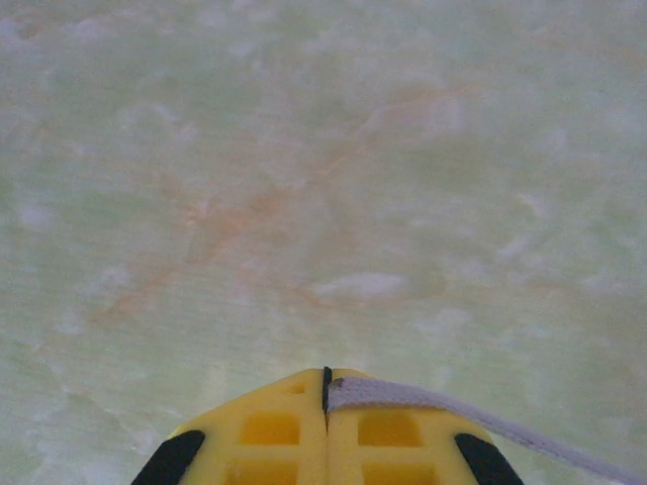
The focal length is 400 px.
The z-distance from the camera to point (41, 209) is 128 millimeters.
Measured in 3D, the distance from point (261, 106) to point (120, 191) is 54 millimeters.
Looking through the camera, point (119, 327) is about 128 millimeters away.
Looking through the camera, point (120, 191) is about 129 millimeters away.
The distance from the camera to point (494, 117) comes out to 134 millimeters.
The distance from point (494, 117) to point (117, 299) is 139 millimeters.
The photo places point (261, 106) at a depth of 131 millimeters.
